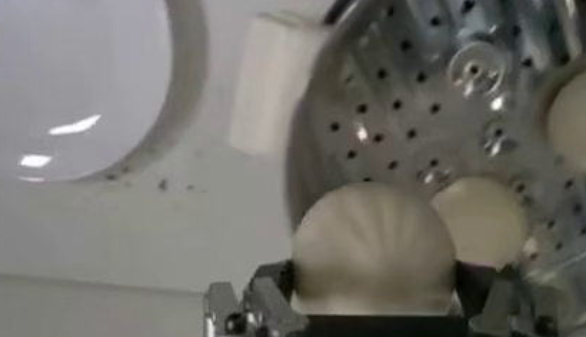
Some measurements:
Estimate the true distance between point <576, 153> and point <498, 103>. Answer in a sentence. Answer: Measured in 3D, the distance from point <576, 153> to point <498, 103> is 6 centimeters.
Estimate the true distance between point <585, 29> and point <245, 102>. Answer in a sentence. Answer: Measured in 3D, the distance from point <585, 29> to point <245, 102> is 22 centimeters.
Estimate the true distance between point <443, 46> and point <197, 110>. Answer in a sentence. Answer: Measured in 3D, the distance from point <443, 46> to point <197, 110> is 28 centimeters.
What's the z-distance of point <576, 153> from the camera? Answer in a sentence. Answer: From the lens, point <576, 153> is about 29 centimeters away.
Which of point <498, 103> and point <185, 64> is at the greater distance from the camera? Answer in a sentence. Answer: Of point <498, 103> and point <185, 64>, the one farther from the camera is point <185, 64>.
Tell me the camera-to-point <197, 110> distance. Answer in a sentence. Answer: Point <197, 110> sits 50 centimeters from the camera.
